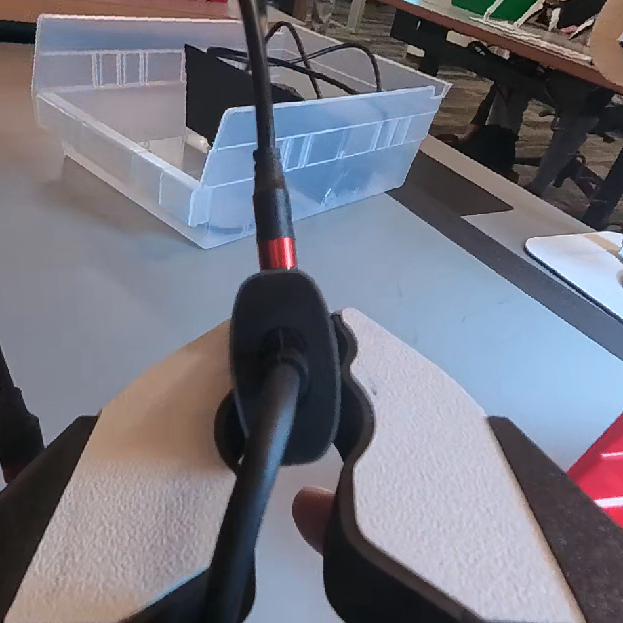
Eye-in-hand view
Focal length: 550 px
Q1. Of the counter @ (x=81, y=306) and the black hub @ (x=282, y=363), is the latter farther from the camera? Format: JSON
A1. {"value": false}

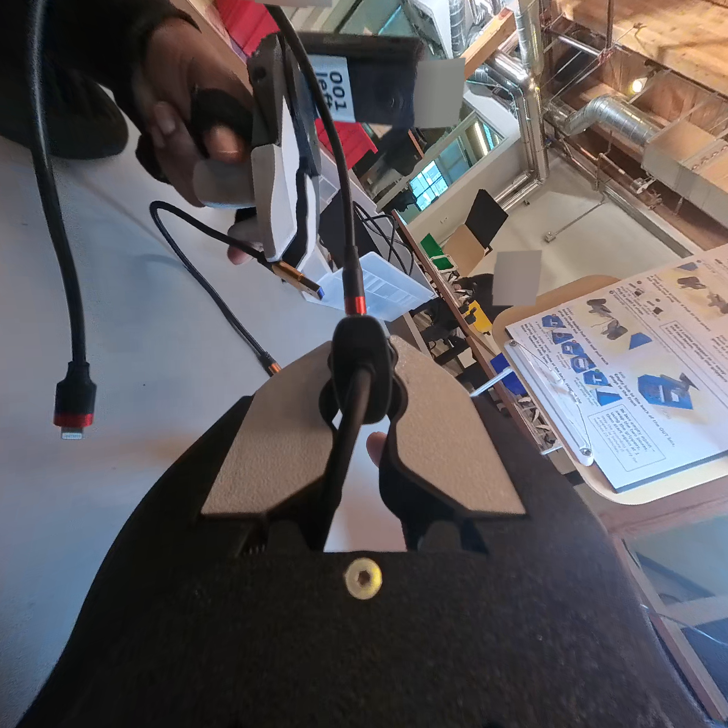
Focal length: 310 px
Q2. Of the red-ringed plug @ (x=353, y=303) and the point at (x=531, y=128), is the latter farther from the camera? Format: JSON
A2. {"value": true}

